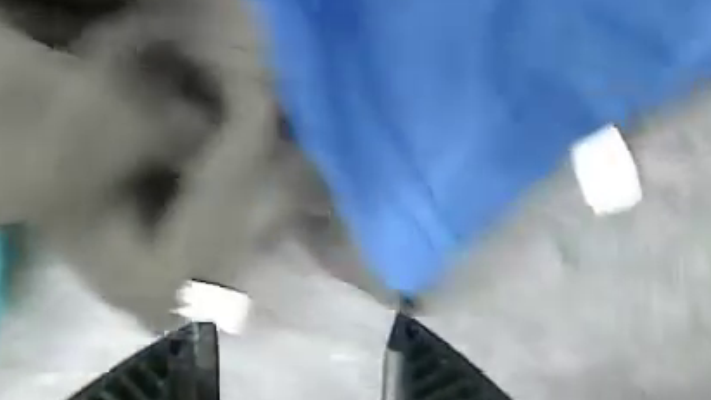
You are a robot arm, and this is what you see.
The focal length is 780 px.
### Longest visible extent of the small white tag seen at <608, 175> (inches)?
roughly 0.8in

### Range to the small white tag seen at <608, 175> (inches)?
roughly 7.8in

